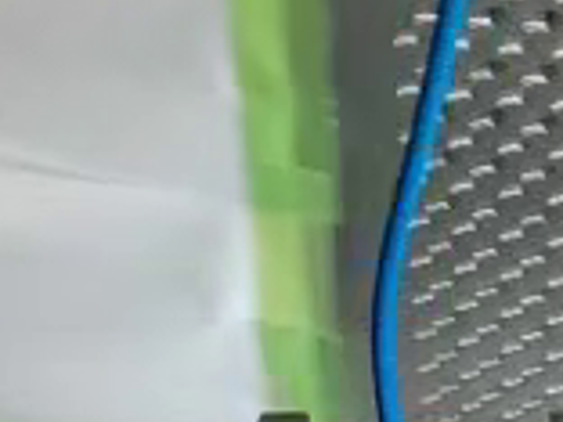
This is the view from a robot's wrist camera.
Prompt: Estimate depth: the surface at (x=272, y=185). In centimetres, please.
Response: 47.0 centimetres

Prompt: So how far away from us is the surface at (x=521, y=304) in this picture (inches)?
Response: 17.5 inches

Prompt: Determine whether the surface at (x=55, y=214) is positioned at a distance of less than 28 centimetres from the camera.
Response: nope

